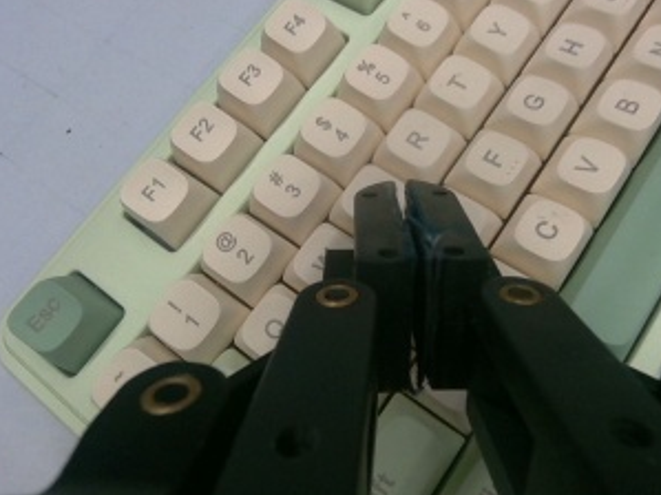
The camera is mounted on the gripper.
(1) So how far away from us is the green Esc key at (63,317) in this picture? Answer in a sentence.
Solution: Measured from the camera, the green Esc key at (63,317) is 4.6 in away.
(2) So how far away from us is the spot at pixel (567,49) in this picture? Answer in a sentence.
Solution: Measured from the camera, the spot at pixel (567,49) is 4.6 in away.
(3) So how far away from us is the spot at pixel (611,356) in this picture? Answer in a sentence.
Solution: Measured from the camera, the spot at pixel (611,356) is 2.4 in away.
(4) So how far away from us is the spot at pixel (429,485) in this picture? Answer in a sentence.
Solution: Measured from the camera, the spot at pixel (429,485) is 3.6 in away.
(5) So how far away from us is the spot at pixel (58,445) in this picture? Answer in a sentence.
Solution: Measured from the camera, the spot at pixel (58,445) is 5.8 in away.
